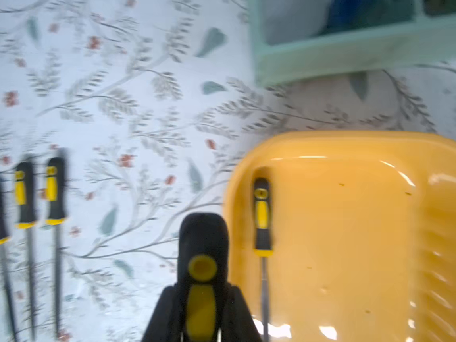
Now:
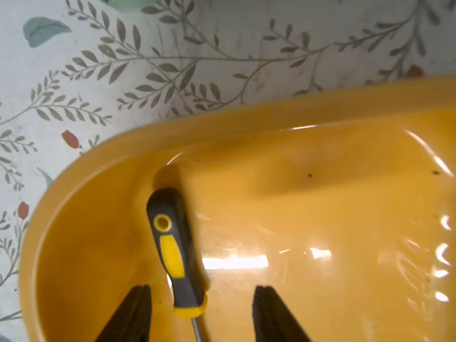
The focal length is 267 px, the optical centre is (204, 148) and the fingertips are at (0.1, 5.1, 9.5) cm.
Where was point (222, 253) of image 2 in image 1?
[285, 223]
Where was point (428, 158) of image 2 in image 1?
[404, 184]
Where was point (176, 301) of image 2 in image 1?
[256, 245]
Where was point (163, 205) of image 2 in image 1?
[265, 183]
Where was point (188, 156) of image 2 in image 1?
[278, 162]
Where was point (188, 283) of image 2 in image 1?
[266, 234]
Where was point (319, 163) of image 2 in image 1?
[348, 178]
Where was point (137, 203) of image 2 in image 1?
[246, 182]
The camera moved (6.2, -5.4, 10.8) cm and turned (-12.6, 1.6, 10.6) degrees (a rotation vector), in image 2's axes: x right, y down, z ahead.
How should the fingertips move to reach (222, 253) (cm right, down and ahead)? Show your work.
In image 1: (285, 223)
Lens distortion: small
Corrected for the turn = (285, 223) rotated by (12.6, -1.6, -10.6) degrees = (281, 148)
Shift in y = 148 - 253 = -105 px
Pixels from centre = 148 - 148 = 0 px
Depth = (focal length * move down - pixels from centre * move ahead) / shift = (267 * (-5.4) - 0 * 10.8) / (-105) = (-1441.8 - 0) / (-105) = -1441.8 / (-105) = 13.7 cm
Right of the camera ~ 0.9 cm
Down from the camera ~ 5.0 cm
Offset = (right, down, depth) - fingertips = (0.9, 5.0, 13.7) - (0.1, 5.1, 9.5) = (0.8, -0.1, 4.2) cm
Between the fingers? no
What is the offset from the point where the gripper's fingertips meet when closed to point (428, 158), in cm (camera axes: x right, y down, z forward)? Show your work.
In image 1: (404, 184)
Lens distortion: small
Corrected for the turn = (404, 184) rotated by (12.6, -1.6, -10.6) degrees = (392, 89)
Shift in y = 89 - 158 = -69 px
Pixels from centre = 89 - 148 = -59 px
Depth = (focal length * move down - pixels from centre * move ahead) / shift = (267 * (-5.4) - (-59) * 10.8) / (-69) = (-1441.8 - (-637.2)) / (-69) = -804.6 / (-69) = 11.7 cm
Right of the camera = (x - centre x) * depth / focal length = (428 - 204) * 11.7 / 267 = 9.8 cm
Down from the camera = (y - centre y) * depth / focal length = (158 - 148) * 11.7 / 267 = 0.4 cm
Offset = (right, down, depth) - fingertips = (9.8, 0.4, 11.7) - (0.1, 5.1, 9.5) = (9.7, -4.7, 2.2) cm
Between the fingers? no
